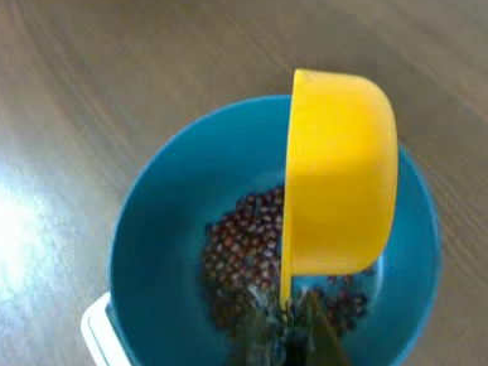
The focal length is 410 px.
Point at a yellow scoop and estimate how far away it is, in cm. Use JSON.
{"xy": [342, 130], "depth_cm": 10.6}
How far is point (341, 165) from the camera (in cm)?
10.3
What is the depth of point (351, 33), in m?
0.39
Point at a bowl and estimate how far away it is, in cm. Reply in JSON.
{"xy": [218, 162], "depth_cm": 26.9}
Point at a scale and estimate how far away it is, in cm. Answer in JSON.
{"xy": [112, 362], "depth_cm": 27.2}
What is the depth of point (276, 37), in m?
0.40
